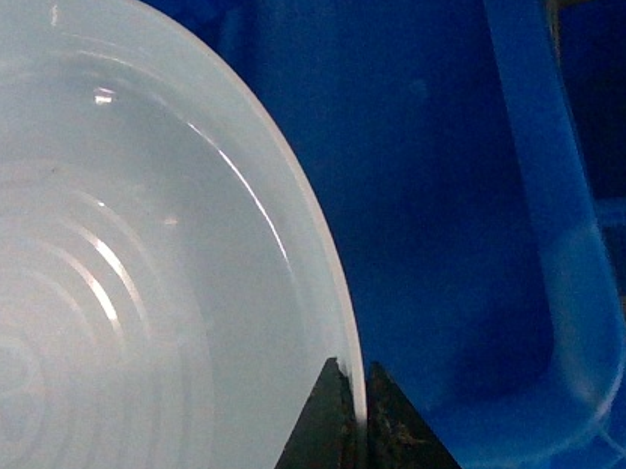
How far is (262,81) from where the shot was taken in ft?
1.668

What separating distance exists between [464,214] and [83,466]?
0.292 metres

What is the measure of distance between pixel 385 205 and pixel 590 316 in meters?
0.267

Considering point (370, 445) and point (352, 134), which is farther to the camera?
point (352, 134)

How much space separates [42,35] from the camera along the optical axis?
0.129 m

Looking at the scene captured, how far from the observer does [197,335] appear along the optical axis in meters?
0.119

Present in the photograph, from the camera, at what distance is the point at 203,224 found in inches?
4.72

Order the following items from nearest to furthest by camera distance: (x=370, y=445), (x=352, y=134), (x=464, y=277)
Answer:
(x=370, y=445), (x=464, y=277), (x=352, y=134)

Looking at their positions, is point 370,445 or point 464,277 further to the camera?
point 464,277

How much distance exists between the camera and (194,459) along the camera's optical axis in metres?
0.115

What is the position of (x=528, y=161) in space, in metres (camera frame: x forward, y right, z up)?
(0.170, 0.060, 0.020)

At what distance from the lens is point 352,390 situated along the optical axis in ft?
0.284

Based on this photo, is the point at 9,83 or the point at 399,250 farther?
the point at 399,250

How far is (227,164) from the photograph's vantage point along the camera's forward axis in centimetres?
11.7

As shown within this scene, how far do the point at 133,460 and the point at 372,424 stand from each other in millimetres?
61

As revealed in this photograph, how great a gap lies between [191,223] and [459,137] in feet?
1.003

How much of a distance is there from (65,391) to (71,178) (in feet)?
0.154

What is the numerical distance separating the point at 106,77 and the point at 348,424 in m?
0.090

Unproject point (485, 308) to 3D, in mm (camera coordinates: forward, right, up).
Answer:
(339, 96, -42)

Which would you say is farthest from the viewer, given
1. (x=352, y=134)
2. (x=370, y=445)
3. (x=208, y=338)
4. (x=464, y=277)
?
(x=352, y=134)

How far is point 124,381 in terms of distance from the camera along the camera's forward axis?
0.401 feet

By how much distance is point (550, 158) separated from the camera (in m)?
0.168

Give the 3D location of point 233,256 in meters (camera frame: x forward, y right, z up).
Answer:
(0.116, -0.015, -0.004)
